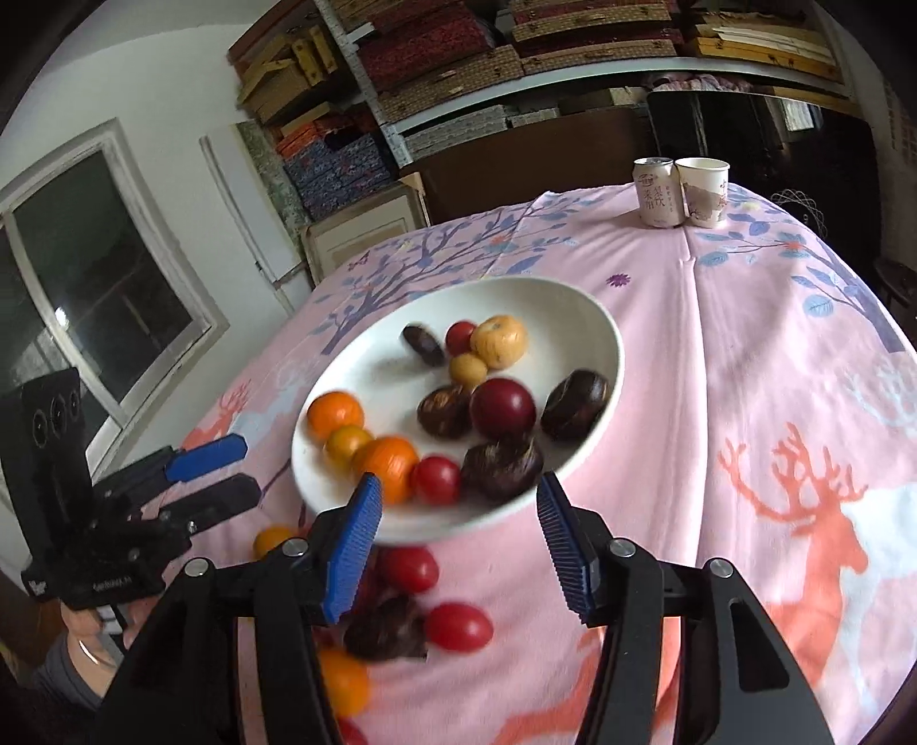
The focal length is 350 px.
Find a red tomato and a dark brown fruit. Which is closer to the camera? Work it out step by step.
Red tomato: at (457, 627), depth ≈ 13.0 cm
Dark brown fruit: at (444, 415), depth ≈ 23.0 cm
Compare the depths: 13.0 < 23.0
Closer to the camera: red tomato
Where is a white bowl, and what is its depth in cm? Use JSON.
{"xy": [571, 332], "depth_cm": 25.6}
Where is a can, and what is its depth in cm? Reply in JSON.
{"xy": [657, 182], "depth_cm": 33.2}
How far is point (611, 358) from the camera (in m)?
0.204
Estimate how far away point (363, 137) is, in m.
1.165
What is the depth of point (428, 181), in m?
1.166
